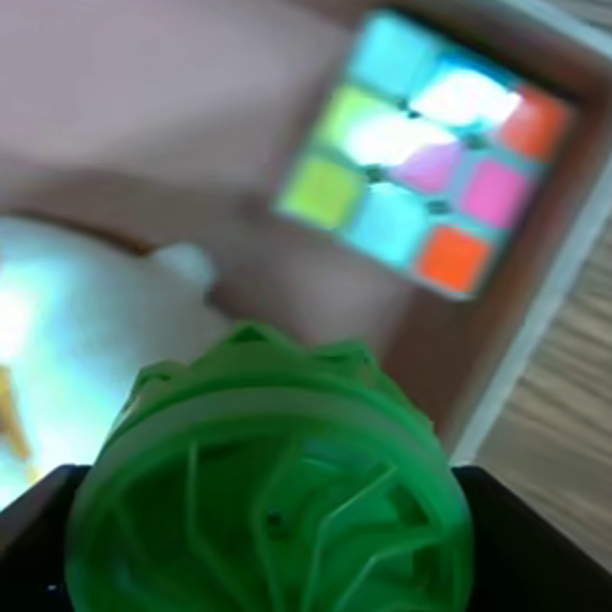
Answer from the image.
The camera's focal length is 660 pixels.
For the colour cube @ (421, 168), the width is 60 mm.
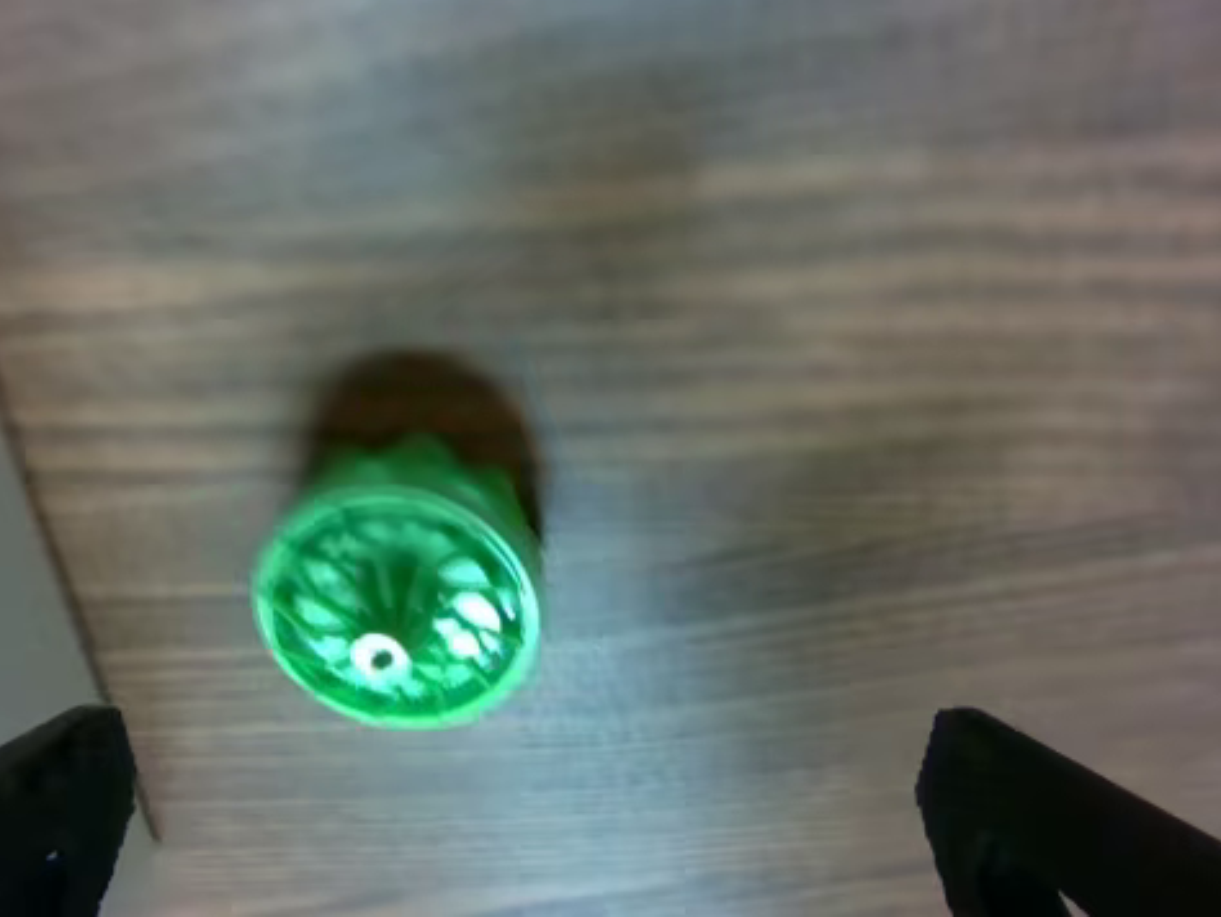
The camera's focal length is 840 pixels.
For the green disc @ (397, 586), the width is 49 mm.
